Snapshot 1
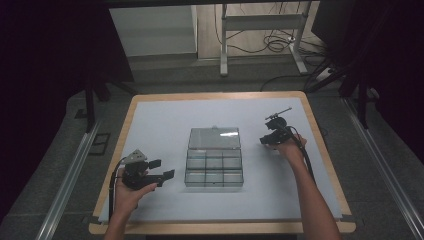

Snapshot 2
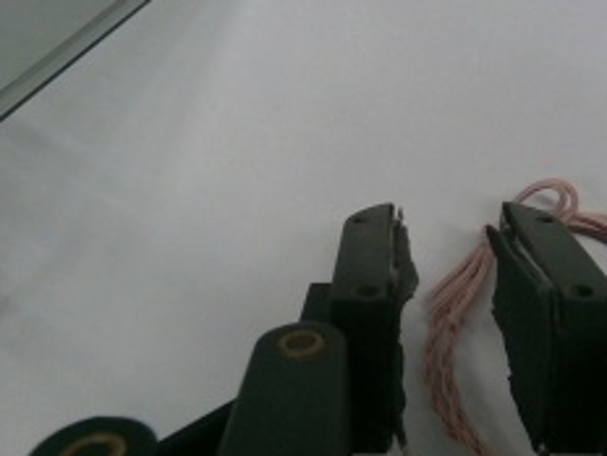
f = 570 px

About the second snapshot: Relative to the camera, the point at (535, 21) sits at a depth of thirteen centimetres.
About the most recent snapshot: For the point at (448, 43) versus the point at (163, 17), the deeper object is the point at (163, 17).
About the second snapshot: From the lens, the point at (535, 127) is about twelve centimetres away.
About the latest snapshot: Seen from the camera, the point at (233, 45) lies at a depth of fifteen centimetres.
